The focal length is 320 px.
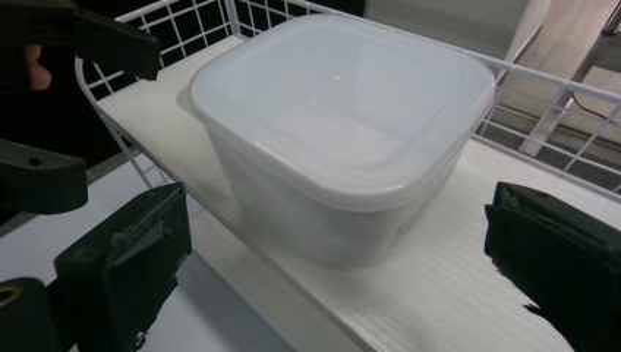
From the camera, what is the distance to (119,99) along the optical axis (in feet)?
0.880

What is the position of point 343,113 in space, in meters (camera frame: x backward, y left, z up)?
(-0.142, -0.015, 0.028)

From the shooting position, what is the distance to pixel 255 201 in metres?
0.180

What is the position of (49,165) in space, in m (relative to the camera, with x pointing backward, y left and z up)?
(-0.093, 0.077, 0.003)

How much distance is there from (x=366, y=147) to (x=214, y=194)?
10.6cm

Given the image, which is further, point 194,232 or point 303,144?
point 194,232

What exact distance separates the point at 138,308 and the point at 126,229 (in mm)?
17

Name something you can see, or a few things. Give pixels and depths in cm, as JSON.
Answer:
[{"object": "pale wooden board", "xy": [441, 294], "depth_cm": 14.6}, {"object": "snapped-on lid", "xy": [344, 123], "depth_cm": 13.7}]

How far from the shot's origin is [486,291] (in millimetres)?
146

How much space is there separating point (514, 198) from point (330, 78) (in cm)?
10.5

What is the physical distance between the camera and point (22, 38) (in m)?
0.144

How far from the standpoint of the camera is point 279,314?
0.326m

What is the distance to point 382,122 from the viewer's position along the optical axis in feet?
0.448

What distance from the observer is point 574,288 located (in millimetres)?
65

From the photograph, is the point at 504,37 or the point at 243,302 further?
the point at 504,37

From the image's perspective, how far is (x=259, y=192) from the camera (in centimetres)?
16.7

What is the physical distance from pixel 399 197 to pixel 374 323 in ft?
0.208

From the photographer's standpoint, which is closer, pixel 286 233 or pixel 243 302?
pixel 286 233
